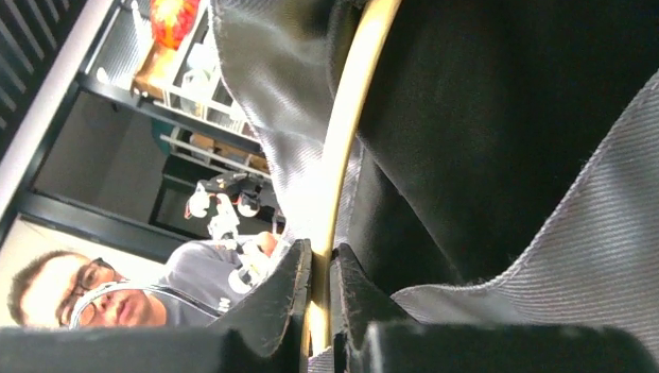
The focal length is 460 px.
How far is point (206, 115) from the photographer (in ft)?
12.638

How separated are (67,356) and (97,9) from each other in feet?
13.636

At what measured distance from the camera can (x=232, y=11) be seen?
0.123 meters

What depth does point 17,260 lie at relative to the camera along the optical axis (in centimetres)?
329.2

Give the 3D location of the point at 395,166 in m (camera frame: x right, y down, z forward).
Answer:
(0.024, -0.007, 0.165)

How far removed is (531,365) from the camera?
0.033 m

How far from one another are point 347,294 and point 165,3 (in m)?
3.991

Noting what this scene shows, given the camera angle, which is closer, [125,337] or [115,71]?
[125,337]

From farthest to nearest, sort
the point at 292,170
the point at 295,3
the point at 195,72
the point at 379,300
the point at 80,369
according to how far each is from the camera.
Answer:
the point at 195,72 → the point at 292,170 → the point at 295,3 → the point at 379,300 → the point at 80,369

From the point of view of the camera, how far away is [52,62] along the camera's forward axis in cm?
337.9

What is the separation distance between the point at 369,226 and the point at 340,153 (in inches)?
2.14

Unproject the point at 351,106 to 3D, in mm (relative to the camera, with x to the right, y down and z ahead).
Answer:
(6, -22, 128)

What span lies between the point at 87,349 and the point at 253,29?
11.0 centimetres

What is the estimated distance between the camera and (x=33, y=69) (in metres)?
3.240

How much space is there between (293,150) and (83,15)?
4.030 m

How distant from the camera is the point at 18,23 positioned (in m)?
2.909

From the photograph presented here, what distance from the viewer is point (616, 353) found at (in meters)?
0.034

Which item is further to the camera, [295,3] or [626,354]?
[295,3]

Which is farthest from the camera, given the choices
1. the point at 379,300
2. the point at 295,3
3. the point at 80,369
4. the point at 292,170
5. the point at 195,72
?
the point at 195,72

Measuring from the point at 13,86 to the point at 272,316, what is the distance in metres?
3.751

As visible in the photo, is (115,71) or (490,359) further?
(115,71)

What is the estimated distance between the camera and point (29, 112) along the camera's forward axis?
10.800 ft

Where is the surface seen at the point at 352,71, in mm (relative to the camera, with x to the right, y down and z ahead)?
(6, -31, 126)
